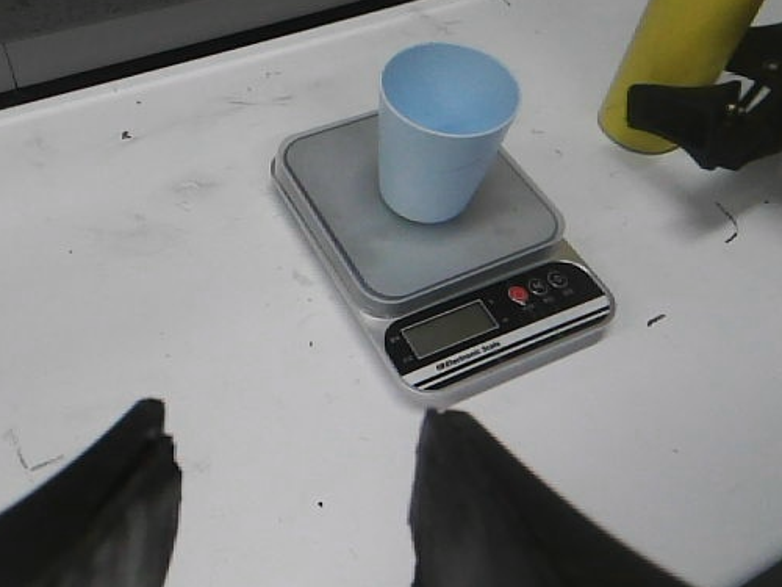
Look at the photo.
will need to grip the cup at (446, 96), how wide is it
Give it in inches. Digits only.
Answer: 2.6
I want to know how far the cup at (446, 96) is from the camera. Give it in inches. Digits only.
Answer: 17.7
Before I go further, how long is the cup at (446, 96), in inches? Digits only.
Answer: 3.9
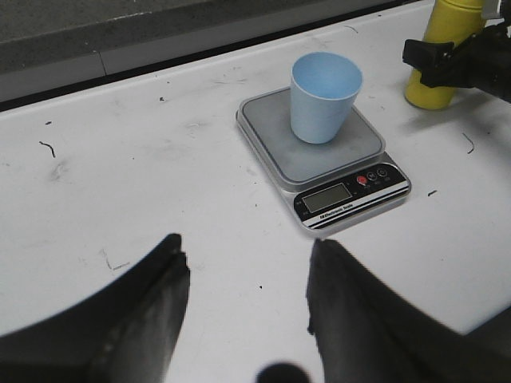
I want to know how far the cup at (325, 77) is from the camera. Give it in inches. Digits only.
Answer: 17.7
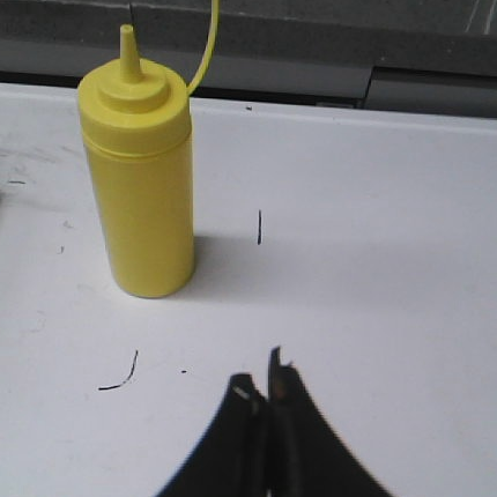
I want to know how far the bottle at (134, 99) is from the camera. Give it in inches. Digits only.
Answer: 11.6
